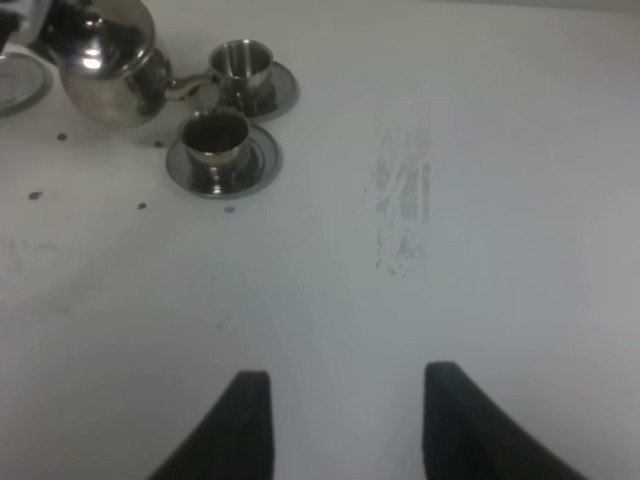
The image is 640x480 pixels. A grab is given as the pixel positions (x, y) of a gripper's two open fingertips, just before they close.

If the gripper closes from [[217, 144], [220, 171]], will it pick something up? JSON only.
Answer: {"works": false, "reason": "too_narrow"}

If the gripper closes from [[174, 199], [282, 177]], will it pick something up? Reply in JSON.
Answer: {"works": false, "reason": "slips"}

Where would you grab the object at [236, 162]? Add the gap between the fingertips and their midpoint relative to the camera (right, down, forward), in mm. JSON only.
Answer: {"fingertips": [[168, 167], [272, 148]], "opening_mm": 89, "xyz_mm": [-85, -70, 516]}

